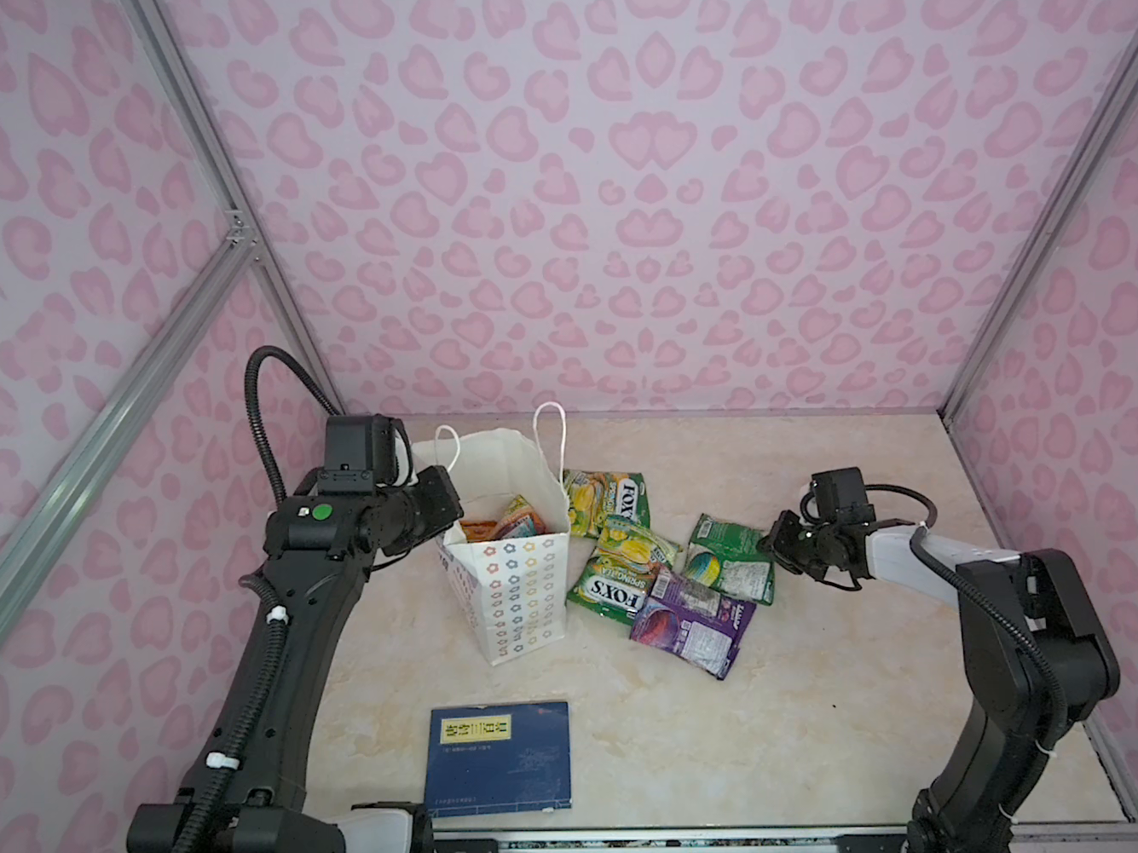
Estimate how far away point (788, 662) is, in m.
0.919
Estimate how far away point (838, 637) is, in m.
0.943
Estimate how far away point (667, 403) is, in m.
1.249
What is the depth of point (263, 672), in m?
0.433
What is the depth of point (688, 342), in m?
1.144
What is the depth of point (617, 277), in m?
1.044
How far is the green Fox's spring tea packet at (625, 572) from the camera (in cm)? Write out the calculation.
Endpoints: (604, 618), (646, 527)
True span ~ 15.7 cm
Span in pixels = sqrt((646 - 604)**2 + (618 - 527)**2) = 100 px
Focal length ~ 640 px
Depth = focal length * true span / span in pixels = 640 * 15.7 / 100 = 100.5 cm
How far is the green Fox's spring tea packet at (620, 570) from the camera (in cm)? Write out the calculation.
Endpoints: (589, 556), (651, 584)
True span ~ 10.6 cm
Span in pixels = sqrt((651 - 589)**2 + (584 - 556)**2) = 68 px
Depth = focal length * true span / span in pixels = 640 * 10.6 / 68 = 99.8 cm
